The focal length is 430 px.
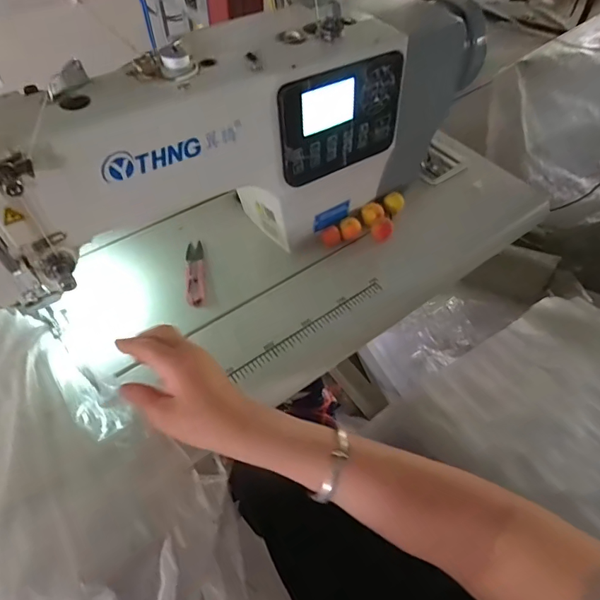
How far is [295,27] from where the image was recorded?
0.415 meters

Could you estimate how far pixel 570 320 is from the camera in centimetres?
87.5

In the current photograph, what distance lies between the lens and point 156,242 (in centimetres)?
54.4

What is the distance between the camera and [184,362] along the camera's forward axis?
1.213ft

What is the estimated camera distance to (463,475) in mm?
352

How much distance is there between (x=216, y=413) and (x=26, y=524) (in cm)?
16.5

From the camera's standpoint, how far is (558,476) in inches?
25.75

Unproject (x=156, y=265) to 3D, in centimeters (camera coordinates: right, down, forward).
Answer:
(-17.6, -4.2, 52.9)

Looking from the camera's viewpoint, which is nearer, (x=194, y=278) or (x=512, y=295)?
(x=194, y=278)

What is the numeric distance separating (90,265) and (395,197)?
38.9 centimetres

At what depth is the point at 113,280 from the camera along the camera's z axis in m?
0.514

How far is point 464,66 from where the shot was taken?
0.502 metres

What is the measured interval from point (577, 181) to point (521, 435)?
969 mm

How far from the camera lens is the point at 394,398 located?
1104 millimetres

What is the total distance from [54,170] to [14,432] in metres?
0.234

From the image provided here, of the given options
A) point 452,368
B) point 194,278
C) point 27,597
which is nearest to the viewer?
point 27,597

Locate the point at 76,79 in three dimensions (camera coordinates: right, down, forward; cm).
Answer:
(-17.7, -17.5, 34.3)

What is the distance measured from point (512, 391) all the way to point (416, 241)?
34.1 centimetres

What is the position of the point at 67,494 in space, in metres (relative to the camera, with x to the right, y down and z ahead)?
(-0.190, 0.159, 0.353)

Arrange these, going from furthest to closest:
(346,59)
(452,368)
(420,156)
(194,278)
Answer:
(452,368) > (420,156) > (194,278) > (346,59)

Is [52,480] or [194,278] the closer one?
[52,480]

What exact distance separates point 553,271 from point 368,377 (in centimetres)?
52.6

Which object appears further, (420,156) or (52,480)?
(420,156)
